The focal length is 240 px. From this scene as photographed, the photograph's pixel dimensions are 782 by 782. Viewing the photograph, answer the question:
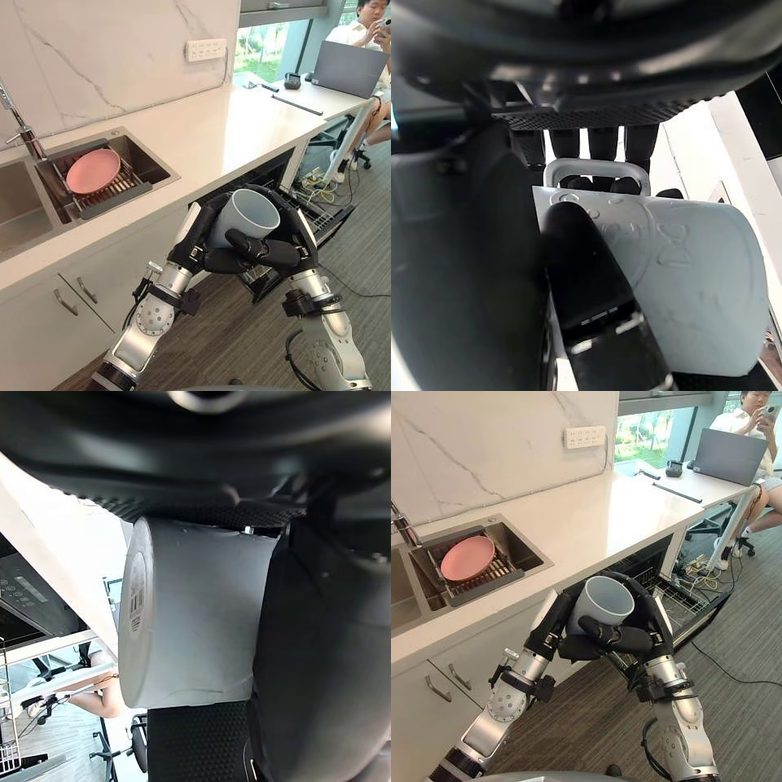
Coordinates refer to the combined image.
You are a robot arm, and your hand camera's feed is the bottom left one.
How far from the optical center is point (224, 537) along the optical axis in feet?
0.25

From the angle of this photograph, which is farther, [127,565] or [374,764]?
[127,565]

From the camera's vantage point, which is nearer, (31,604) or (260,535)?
(260,535)

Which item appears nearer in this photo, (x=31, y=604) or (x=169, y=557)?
(x=169, y=557)

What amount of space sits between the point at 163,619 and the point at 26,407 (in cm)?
4.8

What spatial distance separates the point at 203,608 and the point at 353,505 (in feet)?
0.14

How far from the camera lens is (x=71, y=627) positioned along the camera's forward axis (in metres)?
0.74

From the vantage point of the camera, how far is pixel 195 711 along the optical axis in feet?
0.28

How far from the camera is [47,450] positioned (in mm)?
49

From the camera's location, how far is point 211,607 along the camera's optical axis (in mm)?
68

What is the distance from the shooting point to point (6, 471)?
0.31 m

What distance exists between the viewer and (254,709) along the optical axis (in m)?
0.07

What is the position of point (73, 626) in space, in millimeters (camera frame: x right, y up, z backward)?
(-356, -120, -745)

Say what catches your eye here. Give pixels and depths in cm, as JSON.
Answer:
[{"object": "cup", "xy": [195, 627], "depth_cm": 6.7}]

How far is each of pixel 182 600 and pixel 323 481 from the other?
0.04m

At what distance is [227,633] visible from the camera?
0.07 metres

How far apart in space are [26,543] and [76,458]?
0.38 metres

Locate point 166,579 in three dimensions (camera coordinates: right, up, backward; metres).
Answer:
(-0.008, 0.002, -0.066)
